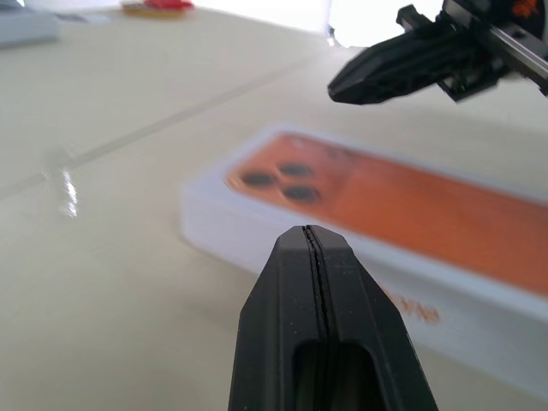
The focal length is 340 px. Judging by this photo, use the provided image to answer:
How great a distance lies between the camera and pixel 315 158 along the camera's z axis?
17.9cm

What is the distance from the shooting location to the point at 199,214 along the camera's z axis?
15.1 cm

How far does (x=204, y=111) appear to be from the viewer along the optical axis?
0.305 m

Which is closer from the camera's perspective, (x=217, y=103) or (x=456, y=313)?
(x=456, y=313)

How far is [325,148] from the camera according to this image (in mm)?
192

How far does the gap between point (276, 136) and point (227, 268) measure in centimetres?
8.5

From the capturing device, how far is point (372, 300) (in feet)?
0.213

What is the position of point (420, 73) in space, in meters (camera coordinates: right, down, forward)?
(0.076, -0.070, 0.175)

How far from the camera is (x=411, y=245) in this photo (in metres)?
0.127

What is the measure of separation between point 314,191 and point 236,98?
223mm

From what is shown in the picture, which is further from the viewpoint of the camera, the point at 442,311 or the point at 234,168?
the point at 234,168

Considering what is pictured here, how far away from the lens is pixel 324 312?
0.203 ft

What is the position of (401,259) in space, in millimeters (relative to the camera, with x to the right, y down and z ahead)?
(44, 18, 117)

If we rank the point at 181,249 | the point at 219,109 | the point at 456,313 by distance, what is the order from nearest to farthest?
the point at 456,313 < the point at 181,249 < the point at 219,109

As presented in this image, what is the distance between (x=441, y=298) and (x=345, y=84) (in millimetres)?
119

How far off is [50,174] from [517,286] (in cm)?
23.9

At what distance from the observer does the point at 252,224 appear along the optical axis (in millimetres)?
138

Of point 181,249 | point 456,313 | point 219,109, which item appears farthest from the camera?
point 219,109

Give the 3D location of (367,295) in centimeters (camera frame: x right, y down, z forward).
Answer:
(1.8, 1.7, 6.6)

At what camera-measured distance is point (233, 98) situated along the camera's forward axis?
343 millimetres

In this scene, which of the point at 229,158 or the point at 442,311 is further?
the point at 229,158

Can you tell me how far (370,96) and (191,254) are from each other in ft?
0.411

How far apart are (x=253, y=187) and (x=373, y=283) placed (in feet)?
0.296
